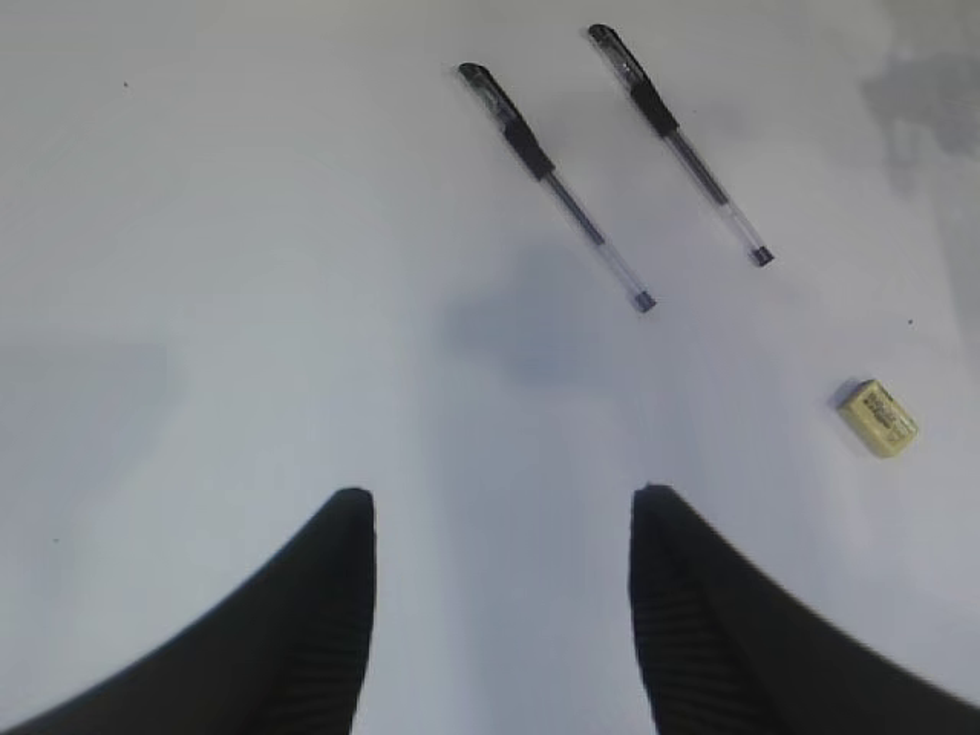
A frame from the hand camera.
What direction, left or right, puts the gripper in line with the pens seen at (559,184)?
right
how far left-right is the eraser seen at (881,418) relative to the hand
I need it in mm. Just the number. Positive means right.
+184
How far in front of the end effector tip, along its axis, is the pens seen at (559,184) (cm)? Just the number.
27.4
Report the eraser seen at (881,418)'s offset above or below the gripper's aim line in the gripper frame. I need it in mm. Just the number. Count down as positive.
+93
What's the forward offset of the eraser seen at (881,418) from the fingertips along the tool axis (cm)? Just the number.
22.8
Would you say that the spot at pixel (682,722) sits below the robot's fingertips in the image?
yes
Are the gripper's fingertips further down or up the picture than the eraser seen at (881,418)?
down
